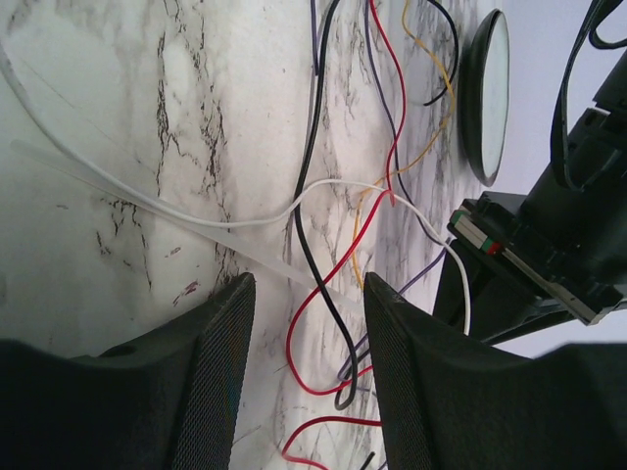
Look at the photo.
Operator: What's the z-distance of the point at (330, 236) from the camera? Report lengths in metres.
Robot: 0.207 m
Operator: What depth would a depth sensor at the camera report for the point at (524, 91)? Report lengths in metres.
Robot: 0.654 m
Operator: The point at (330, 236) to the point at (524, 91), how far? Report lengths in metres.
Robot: 0.621 m
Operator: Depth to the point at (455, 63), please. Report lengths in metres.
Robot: 0.390 m
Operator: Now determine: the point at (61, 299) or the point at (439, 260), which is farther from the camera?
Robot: The point at (439, 260)
